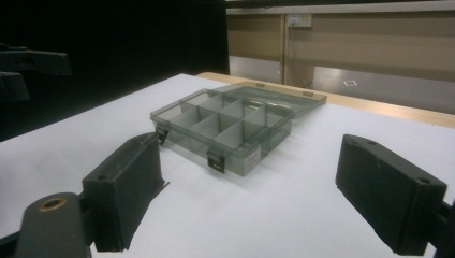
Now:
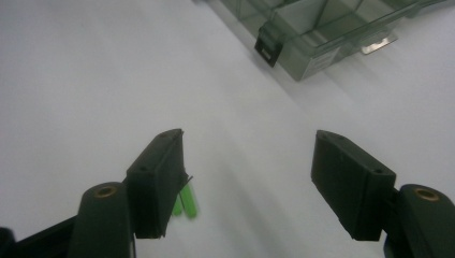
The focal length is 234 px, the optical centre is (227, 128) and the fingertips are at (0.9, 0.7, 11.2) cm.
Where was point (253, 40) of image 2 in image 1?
[206, 161]
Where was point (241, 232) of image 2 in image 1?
out of view
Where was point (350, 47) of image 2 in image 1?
[268, 145]
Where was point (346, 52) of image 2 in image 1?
[267, 148]
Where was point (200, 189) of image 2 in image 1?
out of view
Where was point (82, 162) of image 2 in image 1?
out of view
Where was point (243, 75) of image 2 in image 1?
[205, 185]
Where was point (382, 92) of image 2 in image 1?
[302, 165]
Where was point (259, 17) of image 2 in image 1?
[205, 146]
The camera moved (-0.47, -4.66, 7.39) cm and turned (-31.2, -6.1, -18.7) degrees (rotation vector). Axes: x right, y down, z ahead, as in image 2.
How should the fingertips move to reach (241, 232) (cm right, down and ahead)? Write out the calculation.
Match in image 1: out of view, so can't triangulate
Depth by eye ≈ 14.9 cm
Right of the camera = (x − centre x) × depth ÷ focal length = (241 − 227) × 14.9 ÷ 234 = 0.9 cm
Down from the camera = (y − centre y) × depth ÷ focal length = (232 − 128) × 14.9 ÷ 234 = 6.6 cm
Offset = (right, down, depth) − fingertips = (0.9, 6.6, 14.9) − (0.9, 0.7, 11.2) = (0.0, 5.9, 3.7) cm
Would closing now pinch that exact spot? no
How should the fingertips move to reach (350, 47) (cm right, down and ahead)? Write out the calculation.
Match in image 1: (268, 145)
Lens distortion: small
Corrected for the turn = (268, 145) rotated by (31.2, 6.1, 18.7) degrees = (314, 29)
Parallax in x = 314 − 350 = -36 px
Pixels from centre = 314 − 227 = 87 px
Depth = (focal length × move right − pixels from centre × move ahead) ÷ parallax = (234 × (-0.47) − 87 × 7.39) ÷ (-36) = (-109.98 − 642.93) ÷ (-36) = -752.91 ÷ (-36) = 20.9 cm
Right of the camera = (x − centre x) × depth ÷ focal length = (350 − 227) × 20.9 ÷ 234 = 11.0 cm
Down from the camera = (y − centre y) × depth ÷ focal length = (47 − 128) × 20.9 ÷ 234 = -7.2 cm
Offset = (right, down, depth) − fingertips = (11.0, -7.2, 20.9) − (0.9, 0.7, 11.2) = (10.1, -7.9, 9.7) cm
Would closing now pinch that exact spot? no
